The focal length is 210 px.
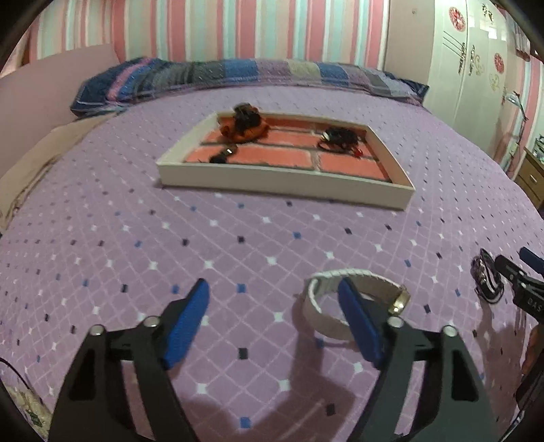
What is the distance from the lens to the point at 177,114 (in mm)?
519

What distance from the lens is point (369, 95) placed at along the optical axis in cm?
92.7

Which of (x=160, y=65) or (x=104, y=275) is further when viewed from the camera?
(x=160, y=65)

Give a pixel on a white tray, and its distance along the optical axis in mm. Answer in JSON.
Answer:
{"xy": [272, 177], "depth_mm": 228}

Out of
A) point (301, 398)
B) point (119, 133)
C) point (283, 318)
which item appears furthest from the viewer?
point (119, 133)

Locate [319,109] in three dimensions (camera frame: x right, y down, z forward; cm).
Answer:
(13.7, -32.8, 53.3)

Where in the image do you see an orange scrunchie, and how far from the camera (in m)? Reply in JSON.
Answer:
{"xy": [245, 129], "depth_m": 0.335}

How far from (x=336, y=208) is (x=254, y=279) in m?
0.127

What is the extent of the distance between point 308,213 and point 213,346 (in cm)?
16.0

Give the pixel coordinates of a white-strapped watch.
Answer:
(326, 306)

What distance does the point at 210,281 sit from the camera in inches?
6.25

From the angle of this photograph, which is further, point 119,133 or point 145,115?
point 145,115

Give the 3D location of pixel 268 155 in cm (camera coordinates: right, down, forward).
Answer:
(-0.6, -10.4, 31.4)

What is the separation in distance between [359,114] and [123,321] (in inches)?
28.01

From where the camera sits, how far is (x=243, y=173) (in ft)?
0.751

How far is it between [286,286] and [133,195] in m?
0.231

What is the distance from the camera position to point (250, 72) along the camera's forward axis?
0.824 meters

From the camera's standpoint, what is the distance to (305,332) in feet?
0.434

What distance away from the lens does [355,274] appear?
0.484 ft

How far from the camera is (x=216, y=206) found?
8.89 inches
